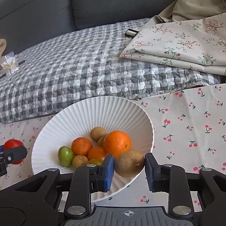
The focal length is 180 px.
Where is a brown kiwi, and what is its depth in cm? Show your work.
Location: (129, 163)
Endpoints: (129, 150), (129, 178)
Size in the image = 178 - 150 = 28 px
Physical size: about 2.1 cm
Distance from the camera = focal length * physical size / size in the image = 180 * 2.1 / 28 = 13.5 cm
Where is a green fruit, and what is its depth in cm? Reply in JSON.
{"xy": [65, 156], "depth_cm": 27.4}
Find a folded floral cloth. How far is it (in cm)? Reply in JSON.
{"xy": [190, 46], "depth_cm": 41.1}
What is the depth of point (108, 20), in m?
0.749
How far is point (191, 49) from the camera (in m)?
0.404
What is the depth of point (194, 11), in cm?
50.7
